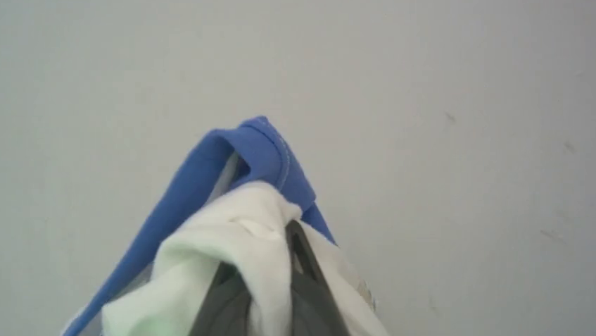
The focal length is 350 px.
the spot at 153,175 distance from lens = 426mm.
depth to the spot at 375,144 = 387mm.
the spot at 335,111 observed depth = 383mm.
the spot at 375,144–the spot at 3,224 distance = 526mm.
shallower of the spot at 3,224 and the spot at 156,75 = The spot at 156,75.
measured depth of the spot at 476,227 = 383mm.
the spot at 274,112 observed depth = 386mm.
